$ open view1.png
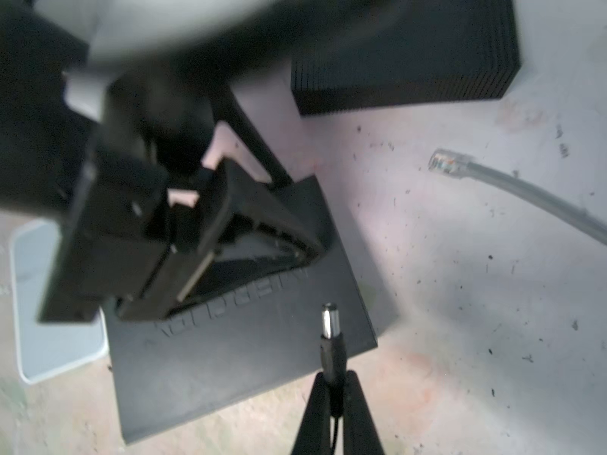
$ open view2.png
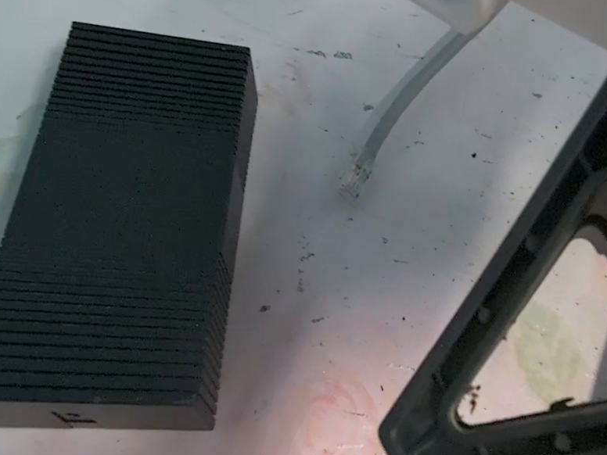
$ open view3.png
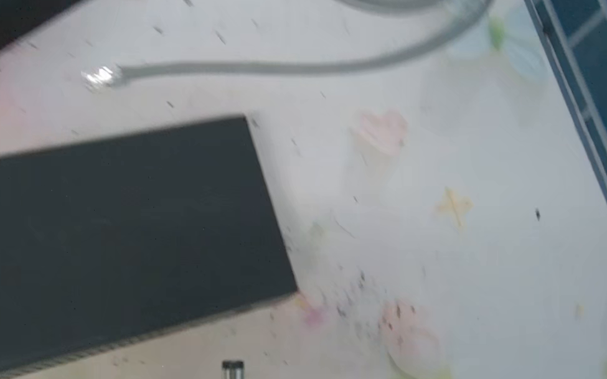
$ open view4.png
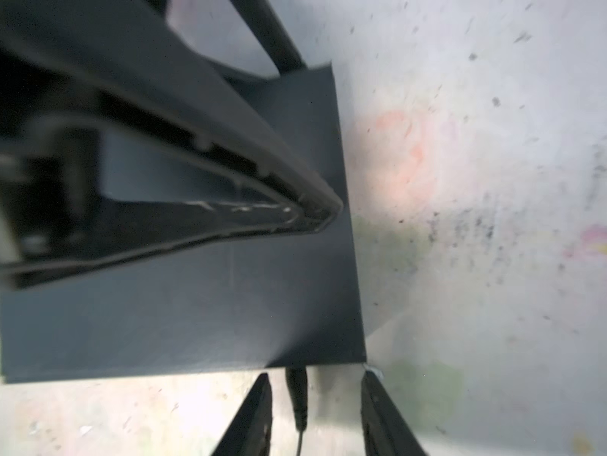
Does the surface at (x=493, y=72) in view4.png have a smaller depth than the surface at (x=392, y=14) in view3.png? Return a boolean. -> True
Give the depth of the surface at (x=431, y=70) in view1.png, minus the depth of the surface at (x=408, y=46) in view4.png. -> 4 centimeters
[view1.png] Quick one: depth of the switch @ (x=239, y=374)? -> Roughly 15 centimeters
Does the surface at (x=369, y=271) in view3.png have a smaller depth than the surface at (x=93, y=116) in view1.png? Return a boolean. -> False
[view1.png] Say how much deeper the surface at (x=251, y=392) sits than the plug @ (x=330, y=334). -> Roughly 6 centimeters
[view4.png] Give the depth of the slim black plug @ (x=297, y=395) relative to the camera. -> Roughly 11 centimeters
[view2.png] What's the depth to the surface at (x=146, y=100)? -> Roughly 23 centimeters
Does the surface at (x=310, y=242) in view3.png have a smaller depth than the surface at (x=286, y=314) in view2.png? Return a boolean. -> False
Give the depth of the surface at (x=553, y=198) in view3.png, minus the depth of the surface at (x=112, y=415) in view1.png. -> 14 centimeters
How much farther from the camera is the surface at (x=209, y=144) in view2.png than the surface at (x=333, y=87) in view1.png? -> 5 centimeters
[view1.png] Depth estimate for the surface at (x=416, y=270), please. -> Roughly 16 centimeters
